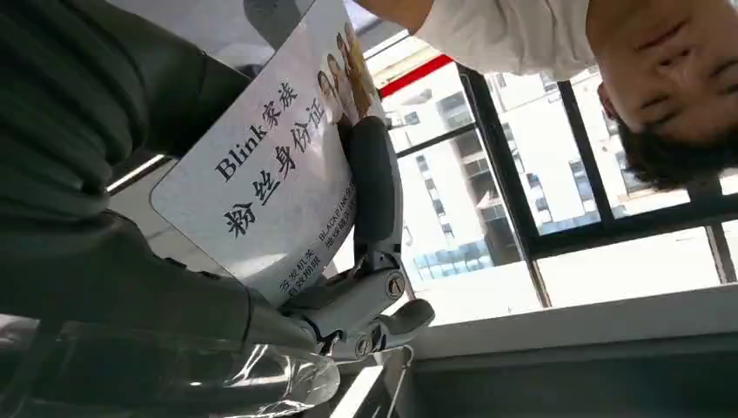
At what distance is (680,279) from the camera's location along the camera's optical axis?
9.914ft

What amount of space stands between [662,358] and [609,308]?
1.441 ft

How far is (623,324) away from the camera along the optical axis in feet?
9.321

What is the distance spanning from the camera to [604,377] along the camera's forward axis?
111.79 inches

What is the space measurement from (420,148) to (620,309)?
7.226 feet

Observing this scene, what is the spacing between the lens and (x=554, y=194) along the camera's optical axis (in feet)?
10.956

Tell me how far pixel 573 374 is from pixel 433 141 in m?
2.360

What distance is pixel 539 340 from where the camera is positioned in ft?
10.391

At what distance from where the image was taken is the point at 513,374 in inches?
125.15

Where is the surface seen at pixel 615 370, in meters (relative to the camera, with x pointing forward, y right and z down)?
(2.793, 1.845, 1.191)

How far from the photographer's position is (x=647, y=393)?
2.715 meters

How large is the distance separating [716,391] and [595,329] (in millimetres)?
752

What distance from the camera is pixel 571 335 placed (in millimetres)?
3038

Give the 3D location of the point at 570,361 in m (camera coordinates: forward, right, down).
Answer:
(2.952, 1.588, 1.187)

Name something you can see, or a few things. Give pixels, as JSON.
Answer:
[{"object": "white card", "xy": [271, 186]}]

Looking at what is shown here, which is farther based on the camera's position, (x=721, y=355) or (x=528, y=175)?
(x=528, y=175)

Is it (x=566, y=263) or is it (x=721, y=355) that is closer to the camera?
(x=721, y=355)
